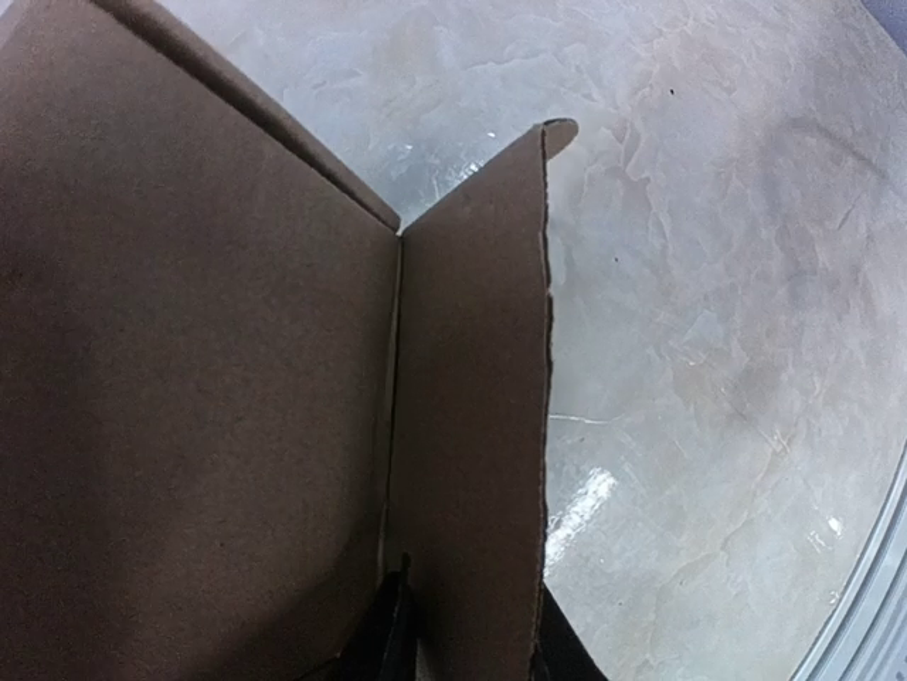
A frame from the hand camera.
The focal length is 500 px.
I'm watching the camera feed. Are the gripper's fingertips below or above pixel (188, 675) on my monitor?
above
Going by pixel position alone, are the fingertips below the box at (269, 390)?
yes
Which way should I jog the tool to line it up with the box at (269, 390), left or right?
left
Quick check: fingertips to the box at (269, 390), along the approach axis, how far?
1.1 cm
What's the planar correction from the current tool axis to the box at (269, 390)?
left 3.4 cm, then up 4.1 cm
